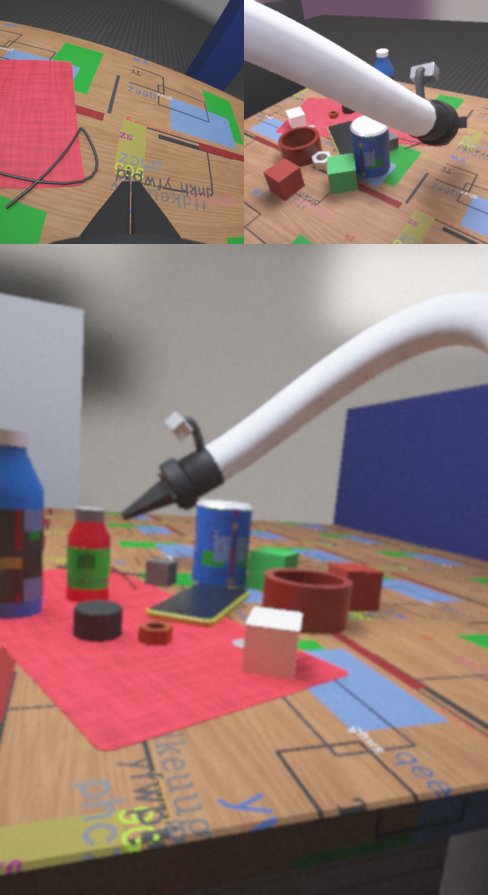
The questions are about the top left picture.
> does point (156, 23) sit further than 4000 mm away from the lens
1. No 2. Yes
1
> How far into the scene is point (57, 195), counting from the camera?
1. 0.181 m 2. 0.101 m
1
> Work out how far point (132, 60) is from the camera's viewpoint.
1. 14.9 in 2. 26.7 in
1
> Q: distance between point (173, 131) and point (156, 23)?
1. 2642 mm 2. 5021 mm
1
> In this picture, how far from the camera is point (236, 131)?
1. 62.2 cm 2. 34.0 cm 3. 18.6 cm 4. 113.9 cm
2
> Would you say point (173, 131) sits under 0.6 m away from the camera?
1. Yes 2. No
1
